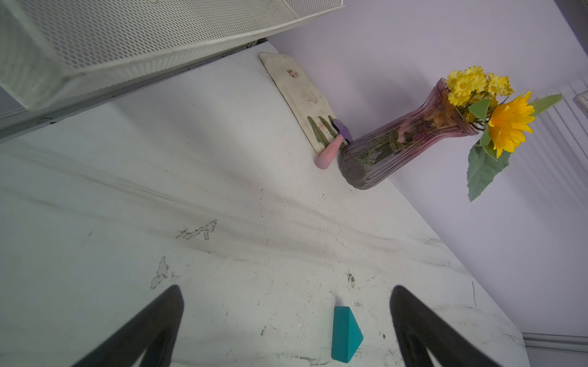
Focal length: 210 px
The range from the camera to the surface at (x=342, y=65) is 48.2 centimeters.
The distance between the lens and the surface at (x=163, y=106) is 28.3 centimeters.
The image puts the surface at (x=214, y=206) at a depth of 26.7 centimeters.
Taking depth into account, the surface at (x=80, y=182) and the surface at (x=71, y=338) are 12.7 centimeters apart.
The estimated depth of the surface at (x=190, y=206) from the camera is 25.1 centimeters.
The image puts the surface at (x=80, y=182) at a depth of 20.3 centimeters.
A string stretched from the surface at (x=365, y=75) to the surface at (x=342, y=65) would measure 5.7 centimeters.
